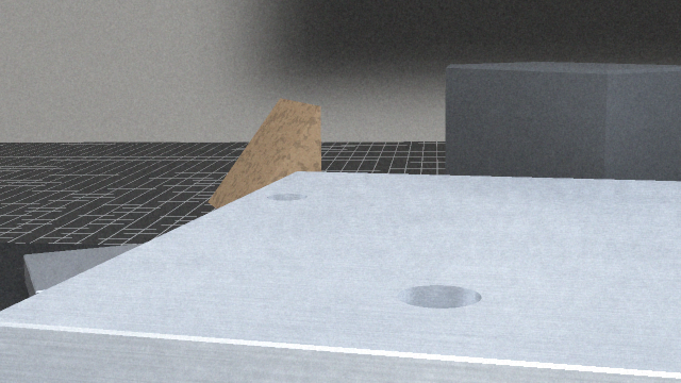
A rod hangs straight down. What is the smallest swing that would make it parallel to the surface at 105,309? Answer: 90 degrees.
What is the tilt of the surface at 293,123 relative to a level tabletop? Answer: 52 degrees.
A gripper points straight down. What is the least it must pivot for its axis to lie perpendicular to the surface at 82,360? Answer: 90 degrees.
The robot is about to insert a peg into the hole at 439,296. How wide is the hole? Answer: 1.4 centimeters.
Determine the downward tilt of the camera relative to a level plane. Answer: 10 degrees.
